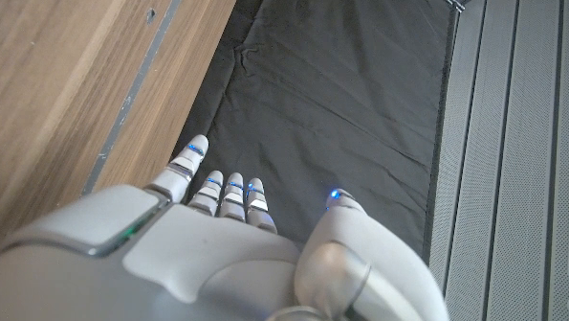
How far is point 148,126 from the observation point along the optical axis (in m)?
0.308

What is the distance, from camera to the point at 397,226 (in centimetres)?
68.7

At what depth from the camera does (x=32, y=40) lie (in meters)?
0.115

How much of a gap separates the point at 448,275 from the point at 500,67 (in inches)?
49.75

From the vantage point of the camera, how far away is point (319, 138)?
2.103ft

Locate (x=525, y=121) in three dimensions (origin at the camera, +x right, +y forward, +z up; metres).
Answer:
(1.323, 1.252, 0.198)

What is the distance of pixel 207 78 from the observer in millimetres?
548

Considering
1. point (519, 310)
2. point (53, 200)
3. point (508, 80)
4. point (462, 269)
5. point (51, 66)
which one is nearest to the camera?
point (51, 66)

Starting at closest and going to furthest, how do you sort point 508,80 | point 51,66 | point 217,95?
1. point 51,66
2. point 217,95
3. point 508,80

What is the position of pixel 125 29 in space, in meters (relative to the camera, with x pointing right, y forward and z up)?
(-0.145, 0.188, 0.110)

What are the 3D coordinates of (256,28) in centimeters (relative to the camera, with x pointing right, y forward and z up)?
(-8.4, 63.1, 35.9)

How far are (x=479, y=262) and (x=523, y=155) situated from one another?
571mm

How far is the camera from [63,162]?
0.169 meters

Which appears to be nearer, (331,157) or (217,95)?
(217,95)

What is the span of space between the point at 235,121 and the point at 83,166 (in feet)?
1.243

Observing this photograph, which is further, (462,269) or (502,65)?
(502,65)

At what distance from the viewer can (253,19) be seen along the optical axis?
0.632 metres

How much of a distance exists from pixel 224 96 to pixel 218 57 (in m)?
0.103

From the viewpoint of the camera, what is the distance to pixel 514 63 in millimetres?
1406

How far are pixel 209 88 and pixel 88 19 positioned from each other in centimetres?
40.9

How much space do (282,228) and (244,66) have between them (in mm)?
422

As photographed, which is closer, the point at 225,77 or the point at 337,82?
the point at 225,77

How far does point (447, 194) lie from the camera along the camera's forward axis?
4.772ft
